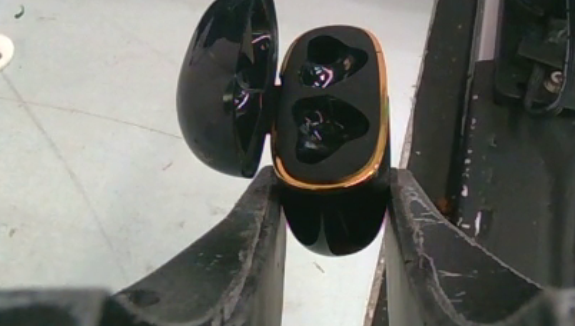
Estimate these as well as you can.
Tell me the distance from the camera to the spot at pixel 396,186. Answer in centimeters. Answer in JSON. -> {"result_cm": 12.7}
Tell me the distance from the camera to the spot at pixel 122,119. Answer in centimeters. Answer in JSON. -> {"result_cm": 34.0}
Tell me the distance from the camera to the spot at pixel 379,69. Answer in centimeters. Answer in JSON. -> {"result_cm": 13.1}
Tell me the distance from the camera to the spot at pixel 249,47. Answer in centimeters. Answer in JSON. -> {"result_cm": 12.0}
